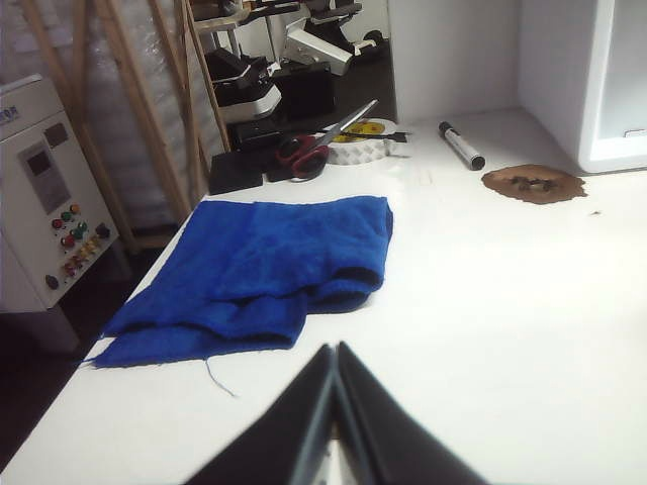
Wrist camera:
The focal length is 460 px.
[request] Calculate the distance from the tape roll near (361, 149) to the blue cloth near (258, 265).
[reply] 28.6 cm
[request] So how far away from us is the blue cloth near (258, 265) in this picture?
[reply] 39.4 cm
[request] From where the camera is, is the surface at (283, 415) the more distant one compared to the black marker near (462, 147)? Answer yes or no.
[reply] no
[request] If you stretched a string from the black marker near (462, 147) straight to the surface at (505, 300), how long would it be?
[reply] 28.6 cm
[request] Distance of the tape roll near (361, 149) from the lens?
[reply] 61.7 cm
[request] Which is more close to camera, the surface at (249, 440) or the surface at (521, 281)?
[reply] the surface at (249, 440)
[request] Please report the distance between the lens and the surface at (111, 101).
[reply] 200.7 cm
